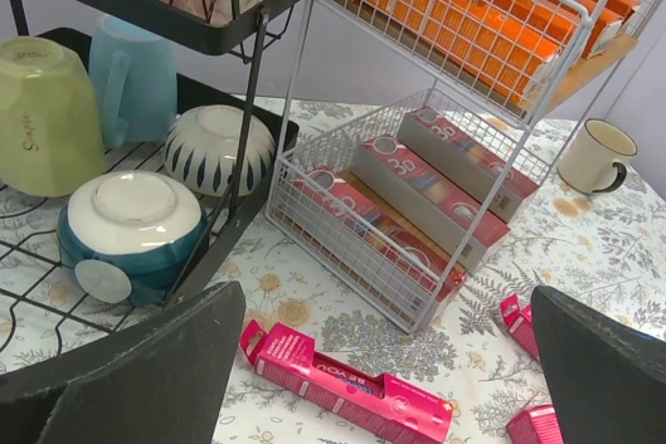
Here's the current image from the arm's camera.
Operator: Is the direct distance between the wooden board at [388, 24] and the gripper's fingertips over 8 inches? Answer yes or no.
Robot: Yes
Operator: Toward the wooden board at [388, 24], does the pink carton at [388, 406] need to move up or down in the image?
Robot: Up
